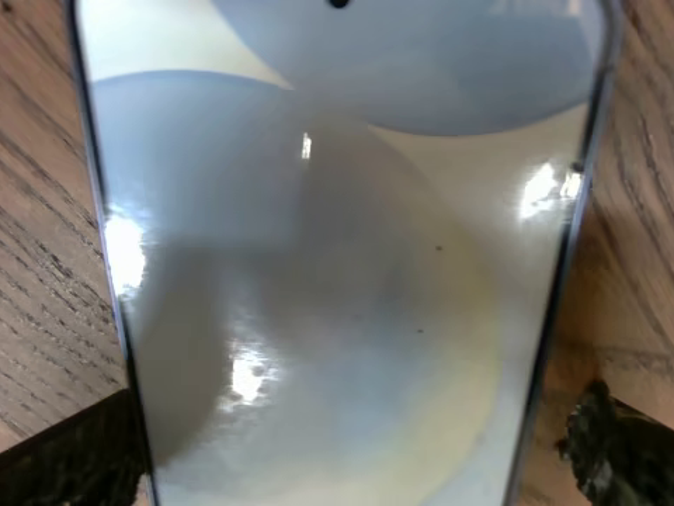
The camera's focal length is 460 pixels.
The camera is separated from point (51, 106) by 8.2cm.
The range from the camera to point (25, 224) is 9.1cm.
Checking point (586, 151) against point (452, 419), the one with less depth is point (586, 151).
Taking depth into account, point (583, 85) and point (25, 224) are 10.5cm apart.
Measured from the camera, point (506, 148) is 7.7cm away.
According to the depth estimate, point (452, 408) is 9.7cm from the camera.
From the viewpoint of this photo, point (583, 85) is 7.3cm away.
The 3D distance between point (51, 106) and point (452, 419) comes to 9.9cm.
